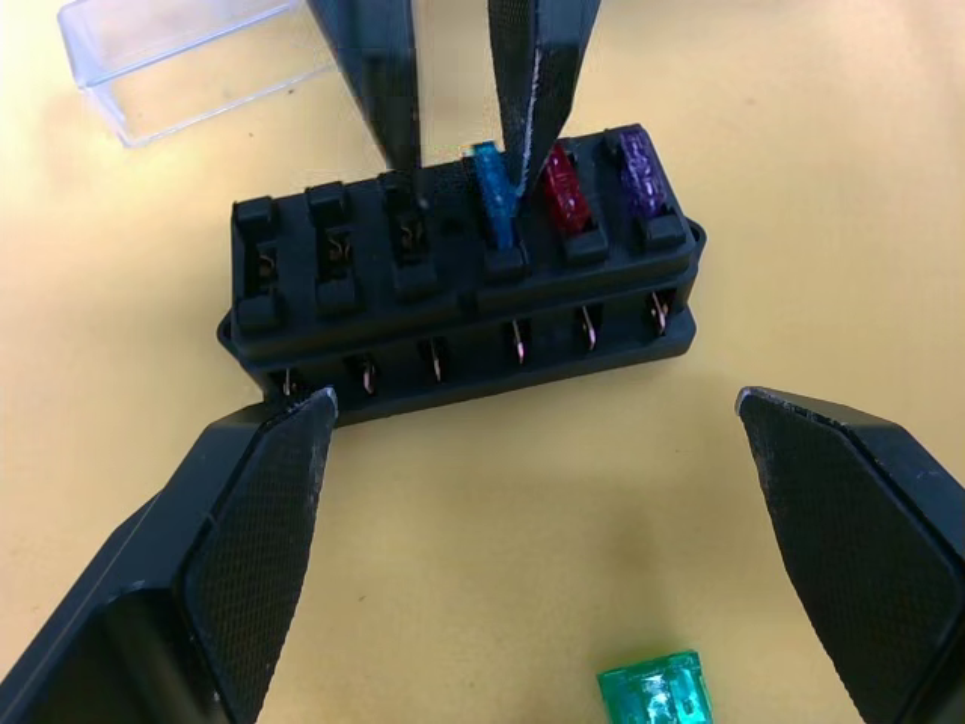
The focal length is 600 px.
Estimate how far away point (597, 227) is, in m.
0.11
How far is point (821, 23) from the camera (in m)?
0.18
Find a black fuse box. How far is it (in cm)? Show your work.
Pixel: (370, 293)
Edges: (437, 166), (483, 393)
Span in the image = sqrt((483 - 437)^2 + (393 - 166)^2) = 232 px
Real span: about 4.8 cm
Distance = focal length * real span / span in the image = 600 * 4.8 / 232 = 12.4 cm
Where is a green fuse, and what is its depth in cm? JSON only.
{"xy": [661, 690], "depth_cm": 10.1}
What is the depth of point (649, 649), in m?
0.11
